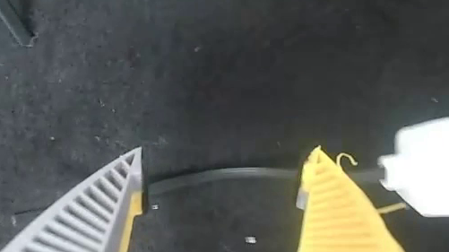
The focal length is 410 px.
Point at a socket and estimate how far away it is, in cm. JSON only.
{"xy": [440, 163], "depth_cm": 13.6}
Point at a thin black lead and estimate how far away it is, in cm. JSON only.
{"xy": [221, 174], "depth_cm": 14.9}
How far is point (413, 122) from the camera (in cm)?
14.8
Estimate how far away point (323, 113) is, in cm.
14.5
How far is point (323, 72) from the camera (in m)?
0.142
